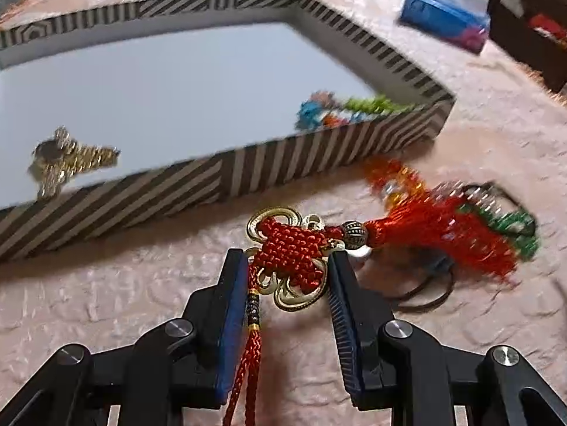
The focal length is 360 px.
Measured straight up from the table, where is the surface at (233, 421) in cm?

0.0 centimeters

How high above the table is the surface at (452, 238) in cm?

2.1 centimeters

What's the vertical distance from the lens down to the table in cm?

14.4 centimeters

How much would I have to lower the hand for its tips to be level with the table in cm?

2.8 centimeters

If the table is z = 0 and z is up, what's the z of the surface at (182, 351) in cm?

6.2 centimeters

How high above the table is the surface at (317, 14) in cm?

2.3 centimeters

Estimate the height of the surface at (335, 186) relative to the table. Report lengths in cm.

0.0 centimeters

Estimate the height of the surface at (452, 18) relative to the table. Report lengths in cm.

3.3 centimeters

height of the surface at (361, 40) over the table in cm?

2.6 centimeters

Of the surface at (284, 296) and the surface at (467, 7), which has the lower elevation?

the surface at (284, 296)

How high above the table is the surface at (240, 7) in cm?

2.0 centimeters

